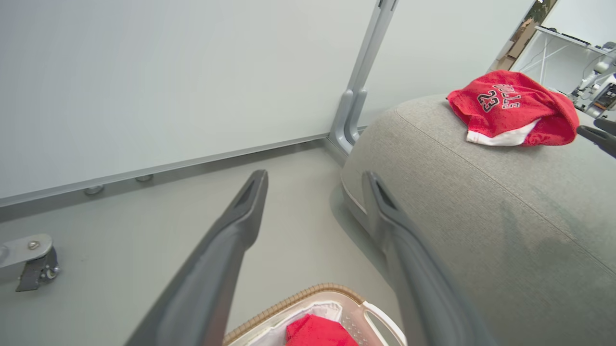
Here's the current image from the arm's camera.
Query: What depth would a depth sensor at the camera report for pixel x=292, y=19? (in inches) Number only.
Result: 18.9
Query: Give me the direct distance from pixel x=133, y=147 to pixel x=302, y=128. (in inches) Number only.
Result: 17.0
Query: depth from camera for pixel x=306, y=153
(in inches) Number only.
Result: 32.3
